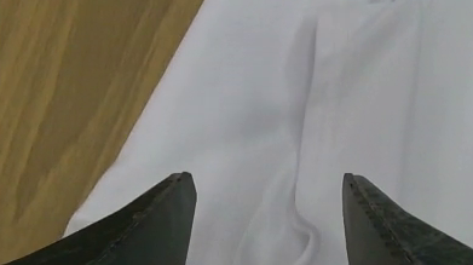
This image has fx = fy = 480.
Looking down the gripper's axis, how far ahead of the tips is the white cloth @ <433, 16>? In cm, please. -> Around 11.5 centimeters forward.
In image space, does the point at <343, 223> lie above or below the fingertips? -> The point at <343, 223> appears below the fingertips in the picture.
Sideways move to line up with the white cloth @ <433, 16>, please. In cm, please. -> That's 8.2 centimeters to the right.
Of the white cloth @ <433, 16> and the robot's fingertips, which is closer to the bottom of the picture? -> The robot's fingertips are closer to the bottom edge than the white cloth @ <433, 16>.
